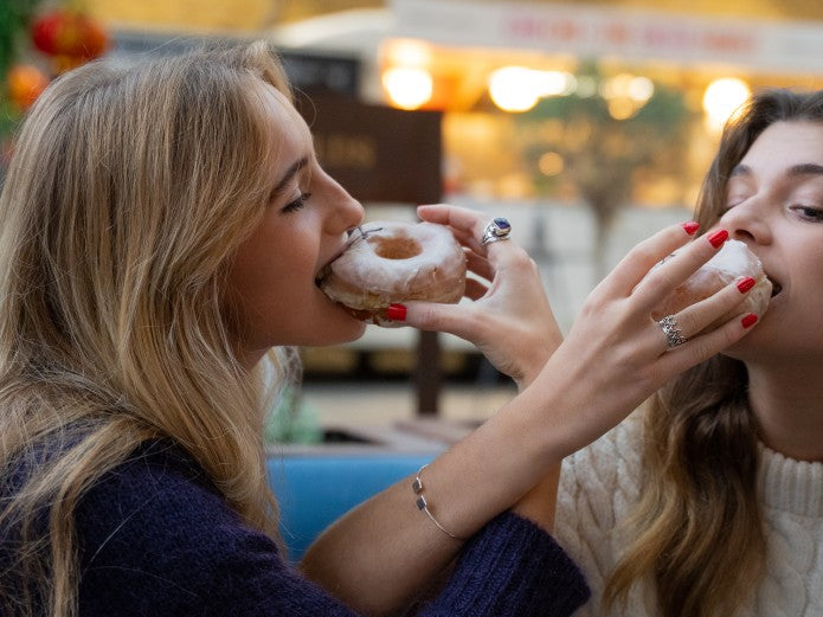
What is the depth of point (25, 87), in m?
3.441
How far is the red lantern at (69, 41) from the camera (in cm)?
336.3
